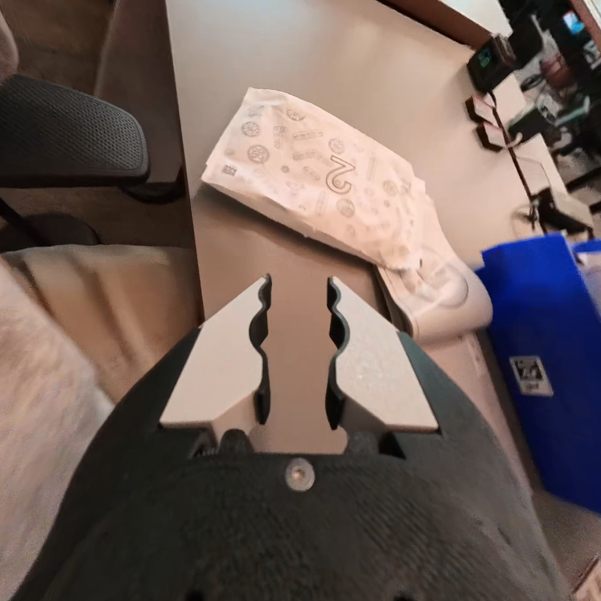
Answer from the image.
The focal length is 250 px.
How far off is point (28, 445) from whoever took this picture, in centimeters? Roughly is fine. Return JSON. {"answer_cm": 11}
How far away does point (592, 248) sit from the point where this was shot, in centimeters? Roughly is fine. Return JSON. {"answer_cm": 36}
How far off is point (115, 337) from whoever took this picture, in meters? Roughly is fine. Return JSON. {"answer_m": 0.18}
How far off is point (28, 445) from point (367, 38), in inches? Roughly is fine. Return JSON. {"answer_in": 23}
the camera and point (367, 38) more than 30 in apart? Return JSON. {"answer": false}
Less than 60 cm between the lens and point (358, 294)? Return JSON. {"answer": true}
